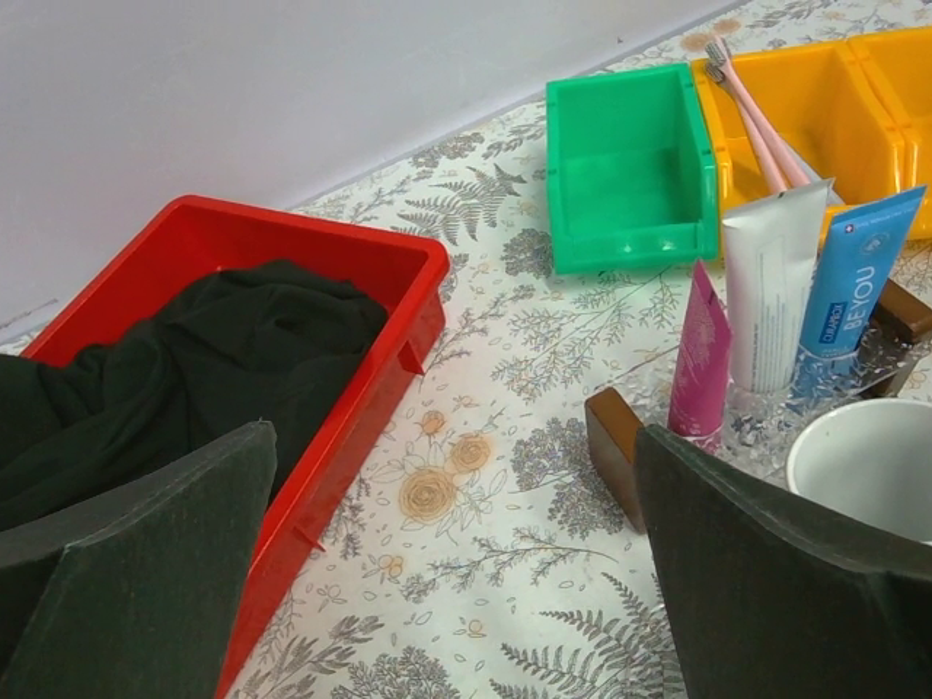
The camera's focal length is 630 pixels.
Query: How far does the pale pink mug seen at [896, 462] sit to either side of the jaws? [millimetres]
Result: 203 mm to the right
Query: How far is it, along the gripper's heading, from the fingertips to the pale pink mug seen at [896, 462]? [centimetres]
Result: approximately 6.6 cm
